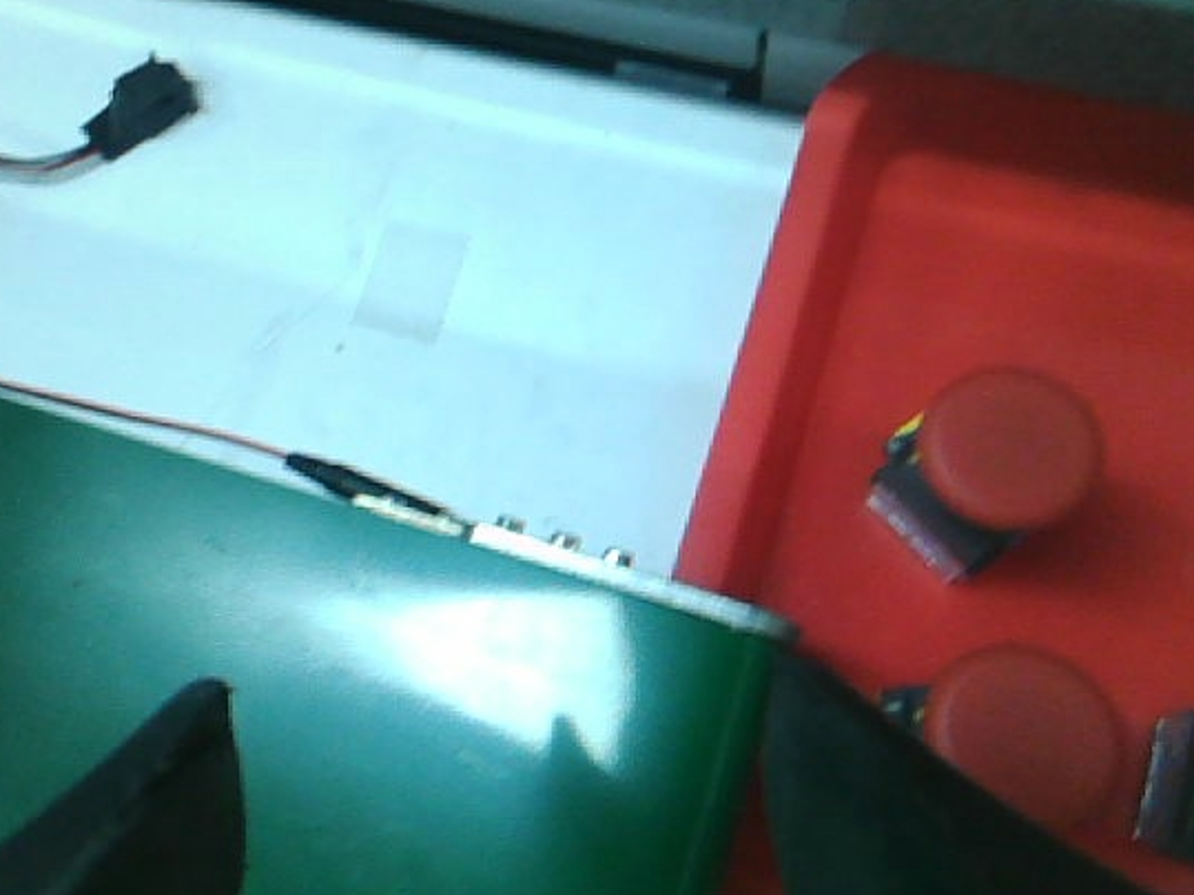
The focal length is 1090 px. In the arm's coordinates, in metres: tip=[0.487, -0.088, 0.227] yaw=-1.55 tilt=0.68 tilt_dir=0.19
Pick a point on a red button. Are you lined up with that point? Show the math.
Red button: at (1017, 718)
Where the gripper would land if it went straight down: (603, 779)
Gap right in the picture ≈ 0.087 m
Gap up in the picture ≈ 0.010 m
Picture right, in the arm's axes = (cos(yaw), sin(yaw)) = (cos(-1.55), sin(-1.55)) = (0.021, -1.000)
Picture up, in the arm's axes = (-sin(yaw), cos(yaw)) = (1.000, 0.021)
Move = gap right × picture right + gap up × picture up = 0.087 × (0.021, -1.000) + 0.010 × (1.000, 0.021) = (0.012, -0.087) m
New position = tip + move = (0.487, -0.088) + (0.012, -0.087) = (0.499, -0.175) m
Distance to move = √(0.012² + (-0.087)²) = 0.088 m
Lined up (within 0.02 m)? 0.088 ≥ 0.02, so no
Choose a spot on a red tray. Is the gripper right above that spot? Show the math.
Red tray: at (973, 224)
Where the gripper would land if it went straight down: (603, 779)
Gap right in the picture ≈ 0.117 m
Gap up in the picture ≈ 0.161 m
Picture right, in the arm's axes = (cos(yaw), sin(yaw)) = (cos(-1.55), sin(-1.55)) = (0.021, -1.000)
Picture up, in the arm's axes = (-sin(yaw), cos(yaw)) = (1.000, 0.021)
Move = gap right × picture right + gap up × picture up = 0.117 × (0.021, -1.000) + 0.161 × (1.000, 0.021) = (0.163, -0.114) m
New position = tip + move = (0.487, -0.088) + (0.163, -0.114) = (0.650, -0.202) m
Distance to move = √(0.163² + (-0.114)²) = 0.199 m
Lined up (within 0.02 m)? 0.199 ≥ 0.02, so no
